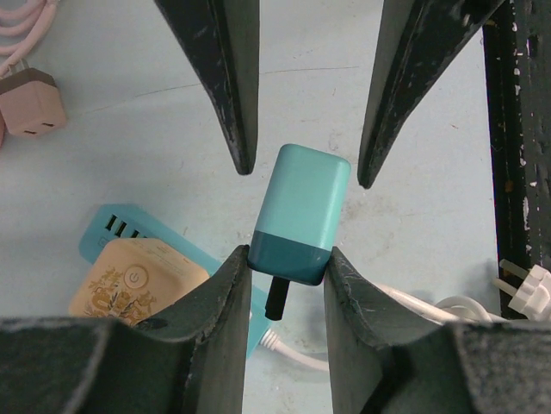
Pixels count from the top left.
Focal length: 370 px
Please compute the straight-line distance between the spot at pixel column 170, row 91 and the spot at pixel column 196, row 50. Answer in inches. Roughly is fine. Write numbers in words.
Nine inches
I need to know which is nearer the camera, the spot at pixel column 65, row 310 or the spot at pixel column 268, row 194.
The spot at pixel column 268, row 194
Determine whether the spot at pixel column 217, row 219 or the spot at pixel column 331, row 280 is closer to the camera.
The spot at pixel column 331, row 280
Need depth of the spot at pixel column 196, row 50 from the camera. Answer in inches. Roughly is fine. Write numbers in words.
Four inches
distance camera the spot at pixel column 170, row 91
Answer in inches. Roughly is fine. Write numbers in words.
Twelve inches
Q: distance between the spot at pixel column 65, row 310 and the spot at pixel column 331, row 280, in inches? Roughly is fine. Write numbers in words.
Twelve inches
